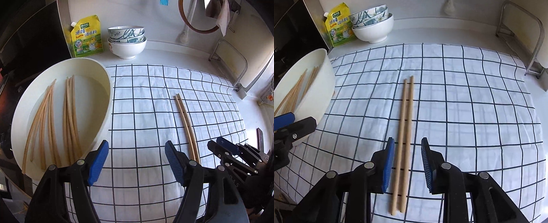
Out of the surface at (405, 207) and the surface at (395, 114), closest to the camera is the surface at (405, 207).
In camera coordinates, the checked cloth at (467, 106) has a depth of 20.0 centimetres.
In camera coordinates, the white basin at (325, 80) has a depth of 20.4 centimetres.
